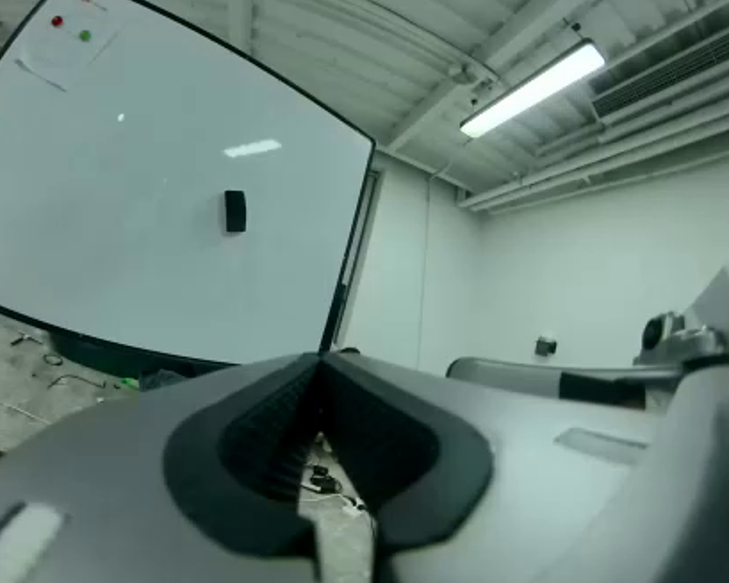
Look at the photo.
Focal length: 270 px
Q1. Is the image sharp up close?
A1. No, the nearest parts at the bottom look soft and blurry.

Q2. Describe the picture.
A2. A wide-angle view past a grey and black gripper shows a tilted whiteboard with a black eraser on it, pale walls, and a ceiling with pipes and a lit tube lamp.

Q3. I want the one farther from the camera, the eraser near [232, 213] or point [476, 127]. Format: JSON
A3. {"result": "point [476, 127]"}

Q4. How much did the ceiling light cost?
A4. Can't tell from the photo.

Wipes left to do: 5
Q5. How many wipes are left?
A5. 5 wipes

Q6. the depth at the whiteboard near [111, 220], in cm? Format: JSON
A6. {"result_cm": 41.4}

Q7. Could you estimate how far point [125, 20] is from the camera, in cm? Format: JSON
A7. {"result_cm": 28.2}

